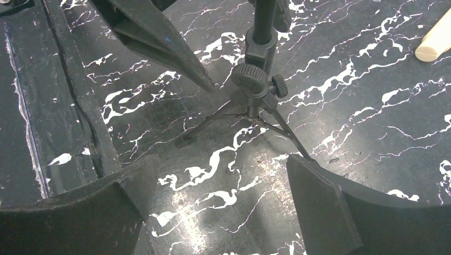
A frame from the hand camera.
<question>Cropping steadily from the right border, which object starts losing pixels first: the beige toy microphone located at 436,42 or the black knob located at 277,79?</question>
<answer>the beige toy microphone</answer>
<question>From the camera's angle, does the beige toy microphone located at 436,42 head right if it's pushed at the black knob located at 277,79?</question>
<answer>no</answer>
